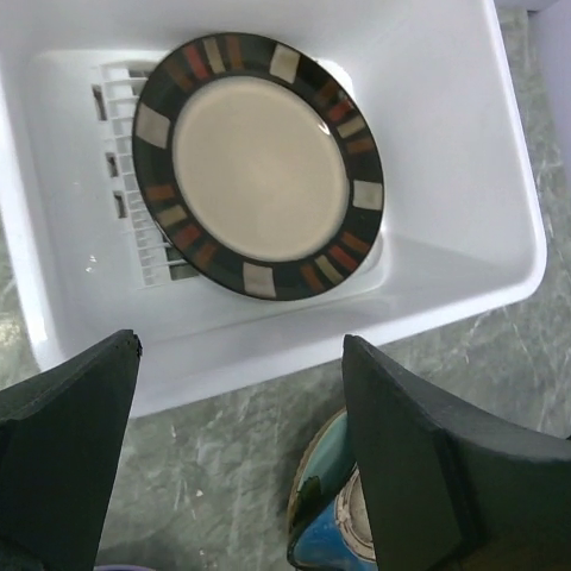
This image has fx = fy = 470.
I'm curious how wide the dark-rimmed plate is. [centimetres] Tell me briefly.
I'd say 22.1cm.
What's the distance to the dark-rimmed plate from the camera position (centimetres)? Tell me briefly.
Depth: 38.7cm.
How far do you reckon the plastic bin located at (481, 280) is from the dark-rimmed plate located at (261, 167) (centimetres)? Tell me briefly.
Around 19.5cm, point to point.
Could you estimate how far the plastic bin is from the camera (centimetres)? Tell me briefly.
Roughly 35.3cm from the viewpoint.
